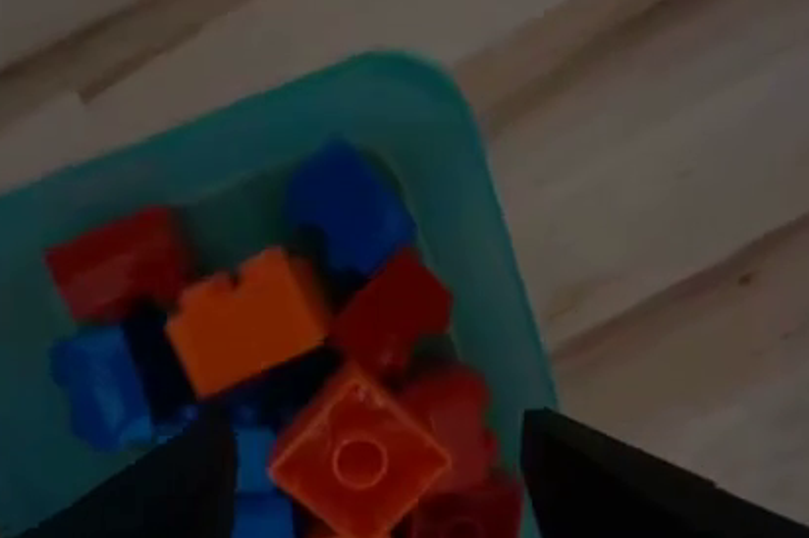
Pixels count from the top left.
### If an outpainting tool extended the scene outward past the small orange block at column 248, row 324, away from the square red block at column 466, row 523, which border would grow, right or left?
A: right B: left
B

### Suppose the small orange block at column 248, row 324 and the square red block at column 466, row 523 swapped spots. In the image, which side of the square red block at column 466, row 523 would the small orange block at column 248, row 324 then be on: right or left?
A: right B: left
A

